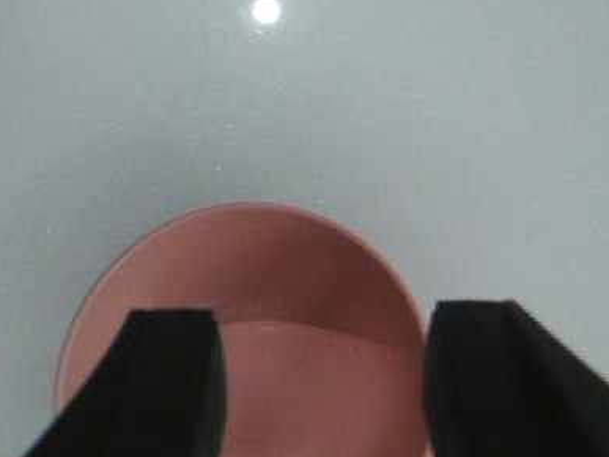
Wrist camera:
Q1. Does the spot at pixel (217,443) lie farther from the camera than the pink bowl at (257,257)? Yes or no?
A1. no

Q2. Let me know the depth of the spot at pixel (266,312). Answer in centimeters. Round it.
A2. 33 centimeters or so.

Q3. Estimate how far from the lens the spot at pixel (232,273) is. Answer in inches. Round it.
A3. Maybe 12 inches.

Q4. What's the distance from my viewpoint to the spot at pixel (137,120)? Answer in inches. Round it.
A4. About 14 inches.

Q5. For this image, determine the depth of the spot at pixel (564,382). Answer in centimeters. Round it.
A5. I'd say 9 centimeters.

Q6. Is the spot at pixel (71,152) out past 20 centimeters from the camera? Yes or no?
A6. yes

